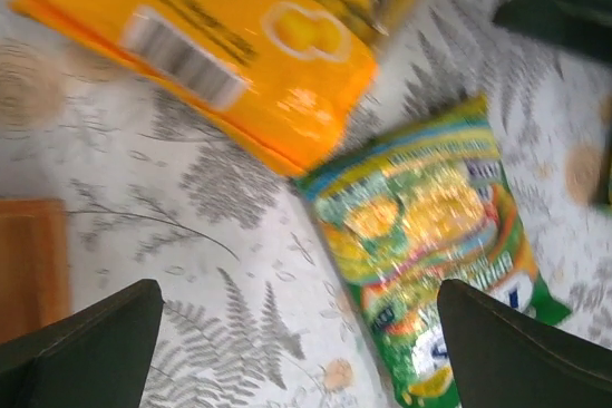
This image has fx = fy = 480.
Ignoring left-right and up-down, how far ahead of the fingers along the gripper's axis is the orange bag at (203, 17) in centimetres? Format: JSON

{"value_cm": 10}

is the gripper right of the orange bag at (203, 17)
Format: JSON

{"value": true}

